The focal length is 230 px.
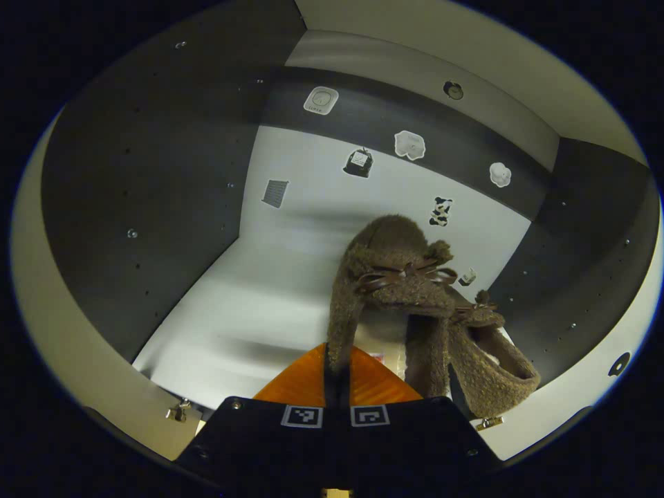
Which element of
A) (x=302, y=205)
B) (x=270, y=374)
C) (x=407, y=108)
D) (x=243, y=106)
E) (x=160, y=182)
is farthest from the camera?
(x=302, y=205)

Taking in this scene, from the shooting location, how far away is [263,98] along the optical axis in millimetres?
212

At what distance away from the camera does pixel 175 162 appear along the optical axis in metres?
0.125

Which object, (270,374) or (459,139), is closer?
(270,374)

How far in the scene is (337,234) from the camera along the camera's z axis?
1.103ft

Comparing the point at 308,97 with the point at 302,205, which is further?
the point at 302,205

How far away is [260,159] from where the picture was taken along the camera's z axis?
278 millimetres

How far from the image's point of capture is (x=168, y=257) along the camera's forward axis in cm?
15.6

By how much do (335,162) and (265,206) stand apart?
12.6cm

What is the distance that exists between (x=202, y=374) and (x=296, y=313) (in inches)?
4.83

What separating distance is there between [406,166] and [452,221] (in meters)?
0.124

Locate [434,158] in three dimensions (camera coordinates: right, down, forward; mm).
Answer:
(142, -143, 260)

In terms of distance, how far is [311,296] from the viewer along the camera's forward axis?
25.6 centimetres

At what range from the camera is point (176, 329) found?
15.1 centimetres

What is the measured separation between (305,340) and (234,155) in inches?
9.55

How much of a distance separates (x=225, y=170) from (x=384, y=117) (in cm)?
21.1

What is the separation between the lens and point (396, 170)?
27.6 cm

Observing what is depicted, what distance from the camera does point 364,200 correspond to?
1.002 feet

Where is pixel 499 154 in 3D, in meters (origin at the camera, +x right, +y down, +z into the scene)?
(0.256, -0.166, 0.236)

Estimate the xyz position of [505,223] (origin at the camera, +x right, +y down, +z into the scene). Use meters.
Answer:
(0.303, -0.051, 0.297)

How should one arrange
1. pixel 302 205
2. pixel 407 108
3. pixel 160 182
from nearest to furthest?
pixel 160 182 < pixel 407 108 < pixel 302 205

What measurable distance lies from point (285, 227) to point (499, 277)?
416 mm
